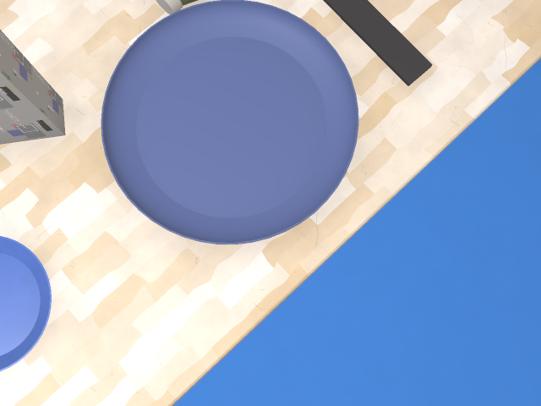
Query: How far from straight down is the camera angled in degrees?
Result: 13°.
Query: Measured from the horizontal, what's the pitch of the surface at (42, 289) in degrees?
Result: 41°.
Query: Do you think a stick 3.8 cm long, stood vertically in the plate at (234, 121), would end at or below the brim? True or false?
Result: False.
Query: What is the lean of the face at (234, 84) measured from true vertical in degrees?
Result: 90°.
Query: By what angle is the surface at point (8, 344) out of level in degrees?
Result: 0°.
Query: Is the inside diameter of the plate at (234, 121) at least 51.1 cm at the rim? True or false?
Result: False.
